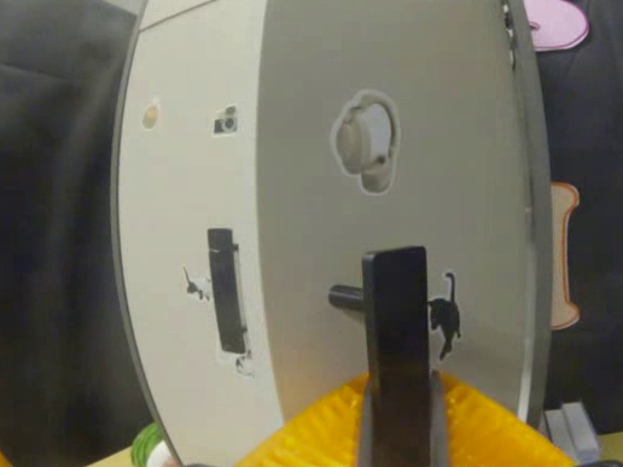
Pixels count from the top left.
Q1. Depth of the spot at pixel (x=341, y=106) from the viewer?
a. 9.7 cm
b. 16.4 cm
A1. b

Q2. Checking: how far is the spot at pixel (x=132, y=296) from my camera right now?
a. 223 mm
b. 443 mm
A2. a

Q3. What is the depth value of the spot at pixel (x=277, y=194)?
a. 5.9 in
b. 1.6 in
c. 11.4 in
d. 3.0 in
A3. a

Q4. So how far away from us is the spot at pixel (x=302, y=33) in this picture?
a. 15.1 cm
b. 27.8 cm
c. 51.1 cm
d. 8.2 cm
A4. a

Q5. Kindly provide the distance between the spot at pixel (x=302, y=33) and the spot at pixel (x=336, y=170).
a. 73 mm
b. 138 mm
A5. a

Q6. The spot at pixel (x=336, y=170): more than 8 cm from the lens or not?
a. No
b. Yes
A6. b

